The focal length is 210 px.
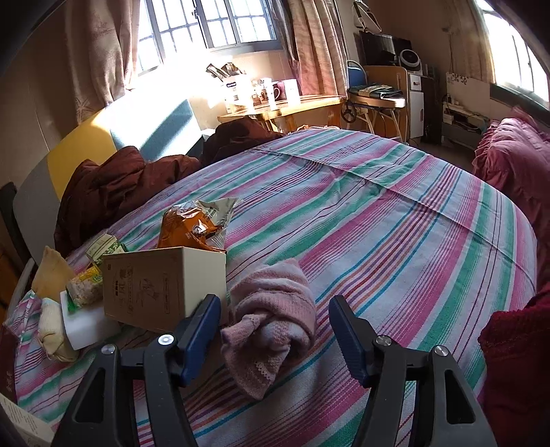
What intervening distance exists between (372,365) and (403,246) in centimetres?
13.1

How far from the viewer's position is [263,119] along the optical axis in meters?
0.721

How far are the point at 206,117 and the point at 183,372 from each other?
4.123 feet

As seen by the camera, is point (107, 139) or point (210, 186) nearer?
point (210, 186)

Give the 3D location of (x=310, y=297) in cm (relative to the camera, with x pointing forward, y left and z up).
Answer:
(11.3, -2.0, -3.1)

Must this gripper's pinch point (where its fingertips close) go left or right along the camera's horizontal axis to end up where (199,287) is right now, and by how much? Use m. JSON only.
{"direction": "left", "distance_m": 0.045}

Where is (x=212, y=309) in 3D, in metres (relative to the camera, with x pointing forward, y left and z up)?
(0.107, 0.033, -0.037)

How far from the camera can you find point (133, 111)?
0.658 metres

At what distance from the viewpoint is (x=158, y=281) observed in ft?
0.364

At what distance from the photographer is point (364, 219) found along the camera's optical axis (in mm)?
199

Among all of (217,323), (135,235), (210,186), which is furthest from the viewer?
(210,186)

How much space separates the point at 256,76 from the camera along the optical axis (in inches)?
39.32

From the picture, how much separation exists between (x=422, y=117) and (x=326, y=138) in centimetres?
188.6

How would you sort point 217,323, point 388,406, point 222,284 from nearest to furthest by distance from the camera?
point 388,406 → point 217,323 → point 222,284

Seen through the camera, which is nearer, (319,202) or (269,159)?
(319,202)

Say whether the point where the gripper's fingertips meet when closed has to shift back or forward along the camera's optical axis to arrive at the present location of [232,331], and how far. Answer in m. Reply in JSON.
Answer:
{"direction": "back", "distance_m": 0.039}

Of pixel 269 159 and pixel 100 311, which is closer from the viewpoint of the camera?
pixel 100 311

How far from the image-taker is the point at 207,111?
0.987 m

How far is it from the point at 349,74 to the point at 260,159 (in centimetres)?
151.3

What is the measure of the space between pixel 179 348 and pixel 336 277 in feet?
0.396

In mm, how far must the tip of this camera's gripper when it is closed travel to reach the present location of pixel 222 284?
39

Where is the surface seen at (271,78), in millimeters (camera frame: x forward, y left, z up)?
(1060, 17, 1049)

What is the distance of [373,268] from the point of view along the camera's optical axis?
0.503 feet

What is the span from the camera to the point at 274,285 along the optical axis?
11.2 centimetres

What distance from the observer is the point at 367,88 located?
1.120m

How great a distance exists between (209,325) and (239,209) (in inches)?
7.13

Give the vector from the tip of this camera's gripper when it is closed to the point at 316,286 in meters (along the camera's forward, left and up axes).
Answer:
(0.026, -0.031, 0.003)
